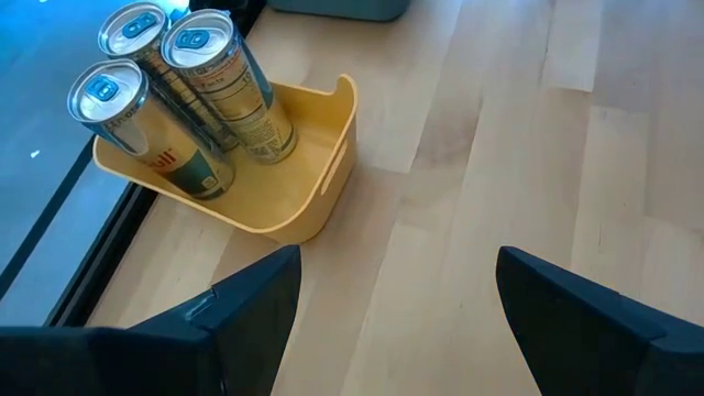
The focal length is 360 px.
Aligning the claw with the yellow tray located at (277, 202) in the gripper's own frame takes 8.3 cm left and 6.0 cm down.
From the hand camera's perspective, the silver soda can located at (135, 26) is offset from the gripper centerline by 8.7 cm up.
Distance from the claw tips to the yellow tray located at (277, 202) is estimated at 24.0 cm.
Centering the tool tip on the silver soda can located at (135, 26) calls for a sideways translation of 17.0 cm left.
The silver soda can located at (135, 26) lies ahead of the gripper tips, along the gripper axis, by 18.7 cm.
